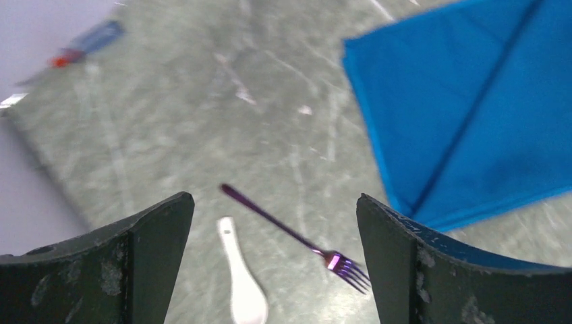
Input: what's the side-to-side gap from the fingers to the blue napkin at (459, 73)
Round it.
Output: That's 21 cm right.
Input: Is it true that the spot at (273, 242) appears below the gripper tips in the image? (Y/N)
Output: Y.
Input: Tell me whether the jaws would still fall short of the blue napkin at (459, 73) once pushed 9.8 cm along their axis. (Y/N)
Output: Y
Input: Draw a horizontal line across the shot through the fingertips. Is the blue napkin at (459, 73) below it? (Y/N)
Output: N.
